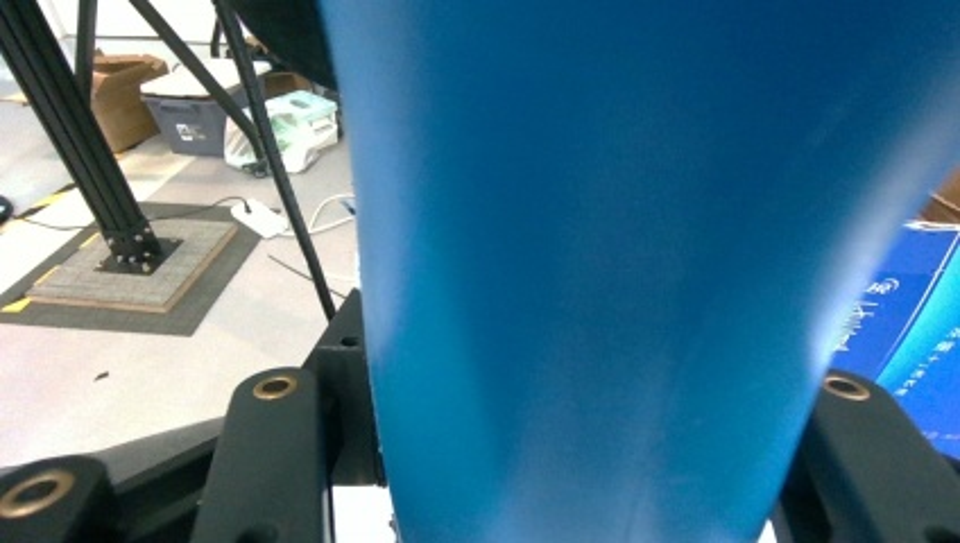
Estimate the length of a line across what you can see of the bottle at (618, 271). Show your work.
Real size: about 5.1 cm
Edge pixels: (363, 271), (872, 271)
Size in pixels = 872 - 363 = 509 px
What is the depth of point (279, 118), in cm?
199.3
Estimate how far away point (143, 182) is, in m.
1.939
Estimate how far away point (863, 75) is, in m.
0.036
